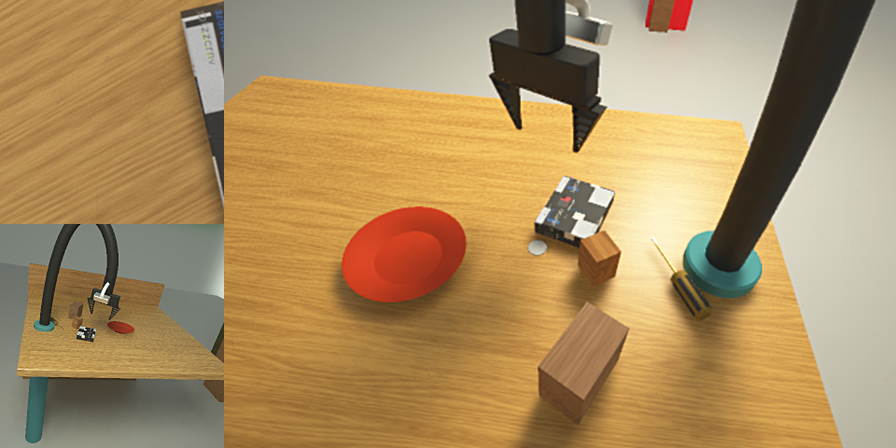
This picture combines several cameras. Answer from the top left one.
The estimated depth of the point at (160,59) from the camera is 20.3 cm.
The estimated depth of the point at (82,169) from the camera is 22.1 cm.
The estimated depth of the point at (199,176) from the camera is 21.7 cm.
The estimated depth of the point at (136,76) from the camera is 20.6 cm.
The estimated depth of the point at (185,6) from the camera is 19.5 cm.
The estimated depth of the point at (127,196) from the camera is 22.3 cm.
